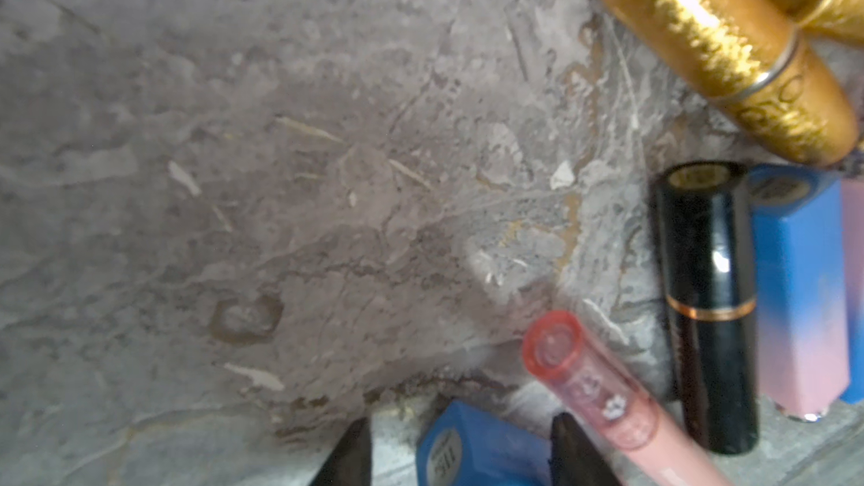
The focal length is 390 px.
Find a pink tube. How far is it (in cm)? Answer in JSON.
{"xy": [625, 421], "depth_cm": 9.7}
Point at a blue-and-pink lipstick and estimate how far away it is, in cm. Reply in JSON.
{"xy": [481, 480], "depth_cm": 8.4}
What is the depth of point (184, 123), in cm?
6.6
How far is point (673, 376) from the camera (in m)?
0.12
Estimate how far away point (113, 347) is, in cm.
7.4
